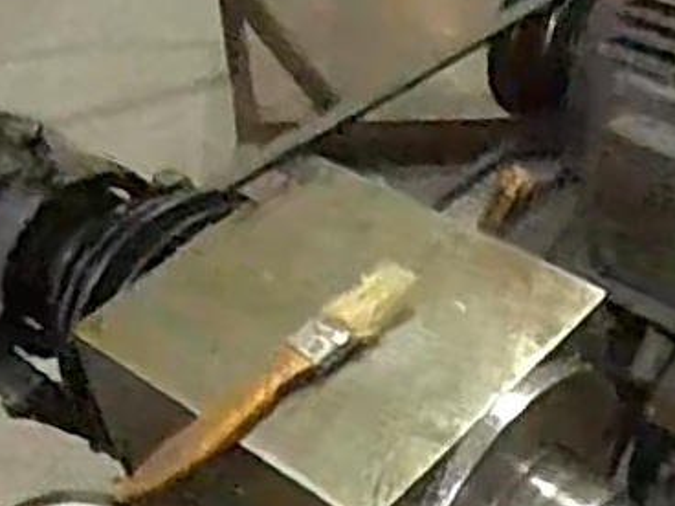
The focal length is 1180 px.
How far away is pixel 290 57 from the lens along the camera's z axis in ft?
6.86

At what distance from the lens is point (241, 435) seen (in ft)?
1.50

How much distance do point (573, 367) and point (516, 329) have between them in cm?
2.8

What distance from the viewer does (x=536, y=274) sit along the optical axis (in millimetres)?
503

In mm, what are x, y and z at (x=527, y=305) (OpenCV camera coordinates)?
(79, 22, 490)

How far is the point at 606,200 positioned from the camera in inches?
27.20

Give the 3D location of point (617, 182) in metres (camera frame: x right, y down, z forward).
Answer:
(0.161, -0.041, 0.680)

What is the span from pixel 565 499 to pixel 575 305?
0.08 metres

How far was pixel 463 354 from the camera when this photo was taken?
0.48m

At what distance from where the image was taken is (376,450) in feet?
1.47

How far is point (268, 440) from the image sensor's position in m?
0.46

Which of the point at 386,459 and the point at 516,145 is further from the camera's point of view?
the point at 516,145

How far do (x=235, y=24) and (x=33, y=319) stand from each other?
1.45m

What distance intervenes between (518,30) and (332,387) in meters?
0.42

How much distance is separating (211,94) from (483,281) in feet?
8.03

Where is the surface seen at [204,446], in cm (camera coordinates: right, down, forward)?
(-5.0, 7.3, 44.5)

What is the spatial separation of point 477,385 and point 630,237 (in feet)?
0.81

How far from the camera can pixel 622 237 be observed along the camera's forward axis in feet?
2.24

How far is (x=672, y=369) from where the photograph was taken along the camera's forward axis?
2.378 feet
